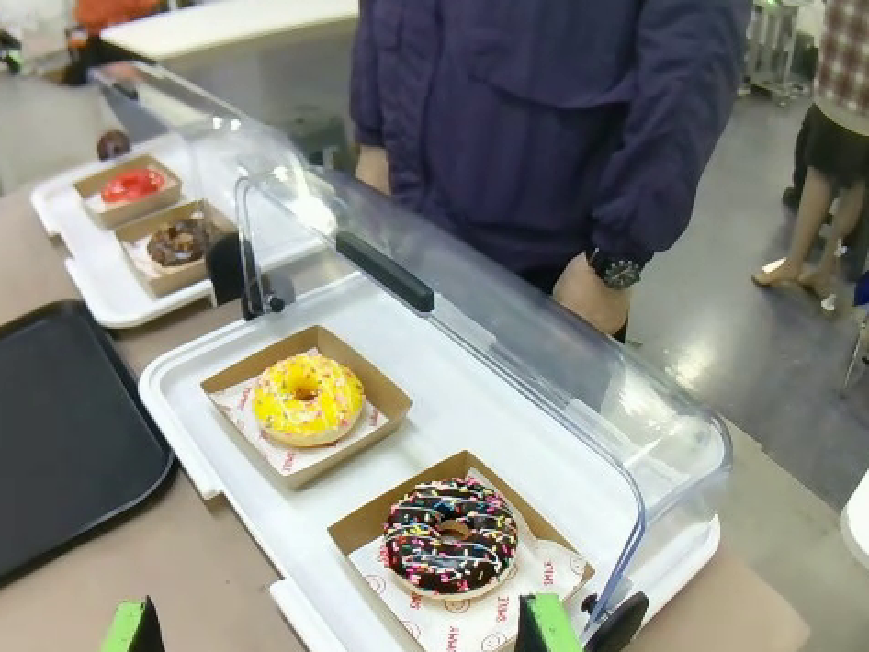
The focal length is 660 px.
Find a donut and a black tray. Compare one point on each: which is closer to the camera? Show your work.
Donut: pixel (451, 535), depth ≈ 44.6 cm
Black tray: pixel (26, 439), depth ≈ 57.2 cm
Comparison: 44.6 < 57.2
Closer: donut
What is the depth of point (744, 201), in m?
2.607
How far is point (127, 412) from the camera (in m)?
0.595
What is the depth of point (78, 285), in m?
0.708
